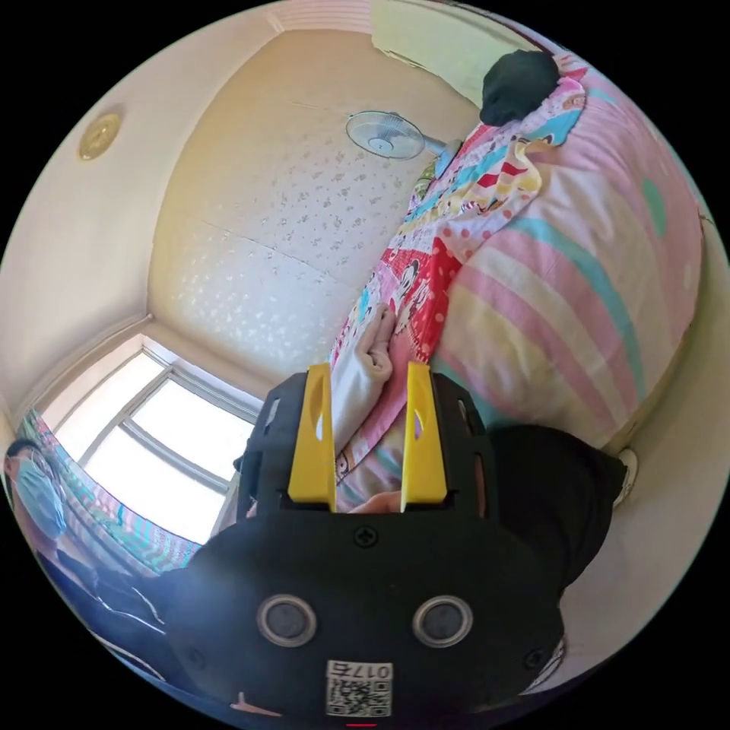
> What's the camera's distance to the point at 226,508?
Roughly 119.9 centimetres from the viewpoint.
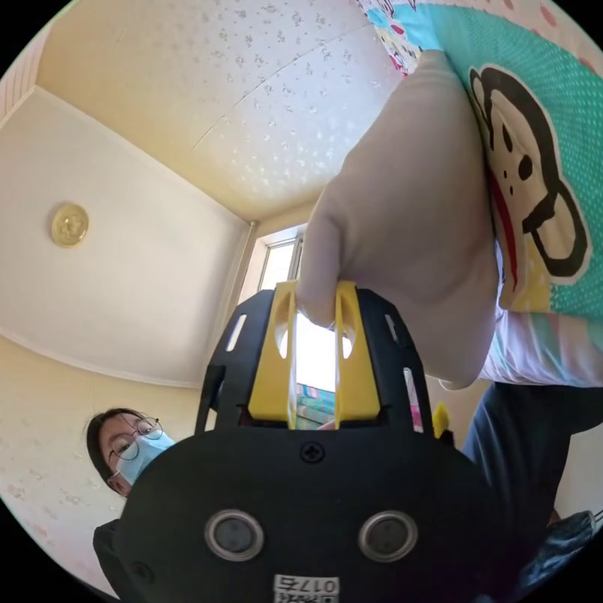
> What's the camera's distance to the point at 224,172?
Roughly 194.6 centimetres from the viewpoint.
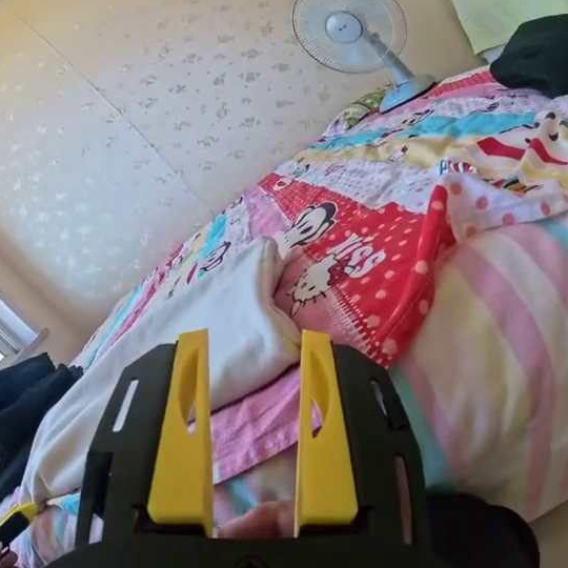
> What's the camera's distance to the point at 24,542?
Roughly 21.5 centimetres from the viewpoint.
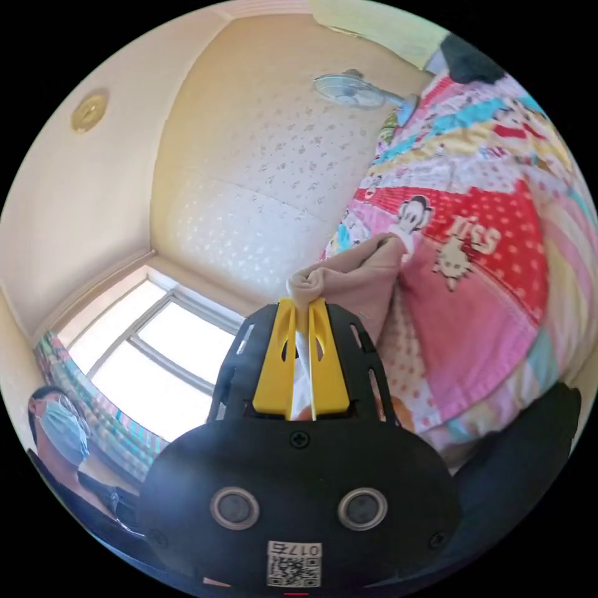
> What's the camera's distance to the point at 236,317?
Roughly 203.7 centimetres from the viewpoint.
